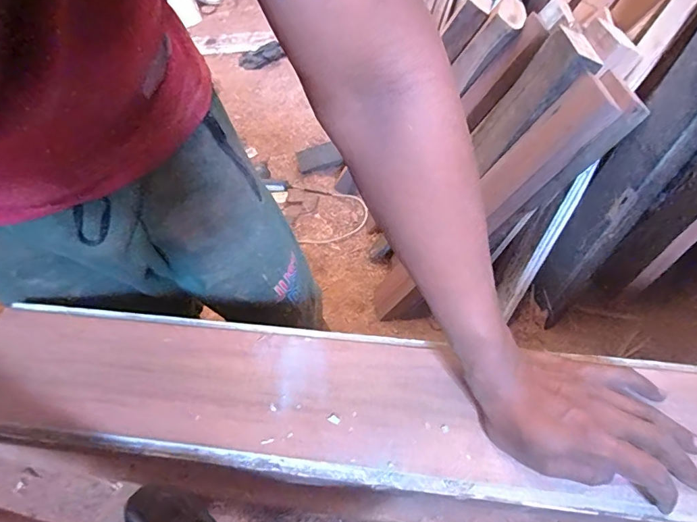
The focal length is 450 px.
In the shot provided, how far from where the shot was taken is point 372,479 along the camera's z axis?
1.179 feet

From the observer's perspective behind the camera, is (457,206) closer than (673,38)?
Yes

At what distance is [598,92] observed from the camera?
0.811 meters

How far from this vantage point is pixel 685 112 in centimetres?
75.9

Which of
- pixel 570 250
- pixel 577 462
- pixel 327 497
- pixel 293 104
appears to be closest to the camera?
pixel 577 462

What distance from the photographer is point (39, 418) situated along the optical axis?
0.435 metres

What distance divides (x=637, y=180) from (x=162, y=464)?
90.4cm

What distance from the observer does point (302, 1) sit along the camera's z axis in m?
0.206

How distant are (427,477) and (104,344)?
343 millimetres

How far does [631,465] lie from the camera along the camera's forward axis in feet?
0.957

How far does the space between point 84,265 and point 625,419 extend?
0.567 metres

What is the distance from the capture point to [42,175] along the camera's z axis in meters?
0.471

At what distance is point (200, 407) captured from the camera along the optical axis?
41.7cm

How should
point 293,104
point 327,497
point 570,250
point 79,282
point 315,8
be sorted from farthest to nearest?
point 293,104
point 570,250
point 79,282
point 327,497
point 315,8

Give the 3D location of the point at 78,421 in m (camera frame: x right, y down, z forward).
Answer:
(-0.236, 0.143, 0.427)

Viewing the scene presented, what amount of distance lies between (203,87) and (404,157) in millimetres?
359

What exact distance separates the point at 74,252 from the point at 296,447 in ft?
1.101

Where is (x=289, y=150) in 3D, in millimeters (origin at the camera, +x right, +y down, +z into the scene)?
(-267, -521, 2178)

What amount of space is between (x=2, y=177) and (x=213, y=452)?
12.63 inches

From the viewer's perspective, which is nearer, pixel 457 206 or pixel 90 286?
pixel 457 206

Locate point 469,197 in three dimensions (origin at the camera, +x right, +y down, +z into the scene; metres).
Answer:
(0.077, -0.040, 0.273)

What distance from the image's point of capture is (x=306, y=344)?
44.4 centimetres
